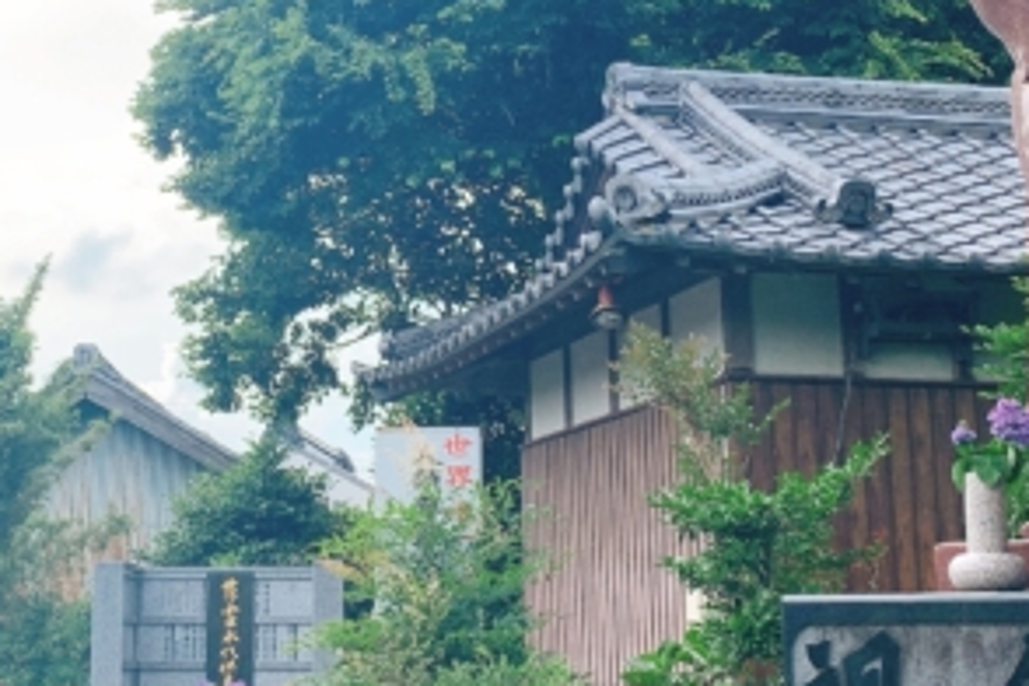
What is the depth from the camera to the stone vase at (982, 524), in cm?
536.3
